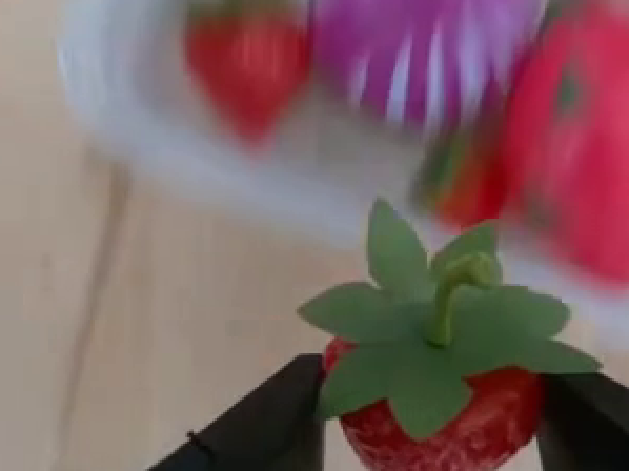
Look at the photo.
distance from camera to point (x=287, y=17)? Tell me briefly. -> Roughly 6.5 inches from the viewpoint.
distance from camera to point (x=560, y=188)? Tell me briefly. -> Roughly 6.0 inches from the viewpoint.
distance from camera to point (x=226, y=26)? Tell me briefly. -> Roughly 6.4 inches from the viewpoint.
distance from camera to point (x=510, y=51)? Tell me briefly. -> Roughly 6.3 inches from the viewpoint.
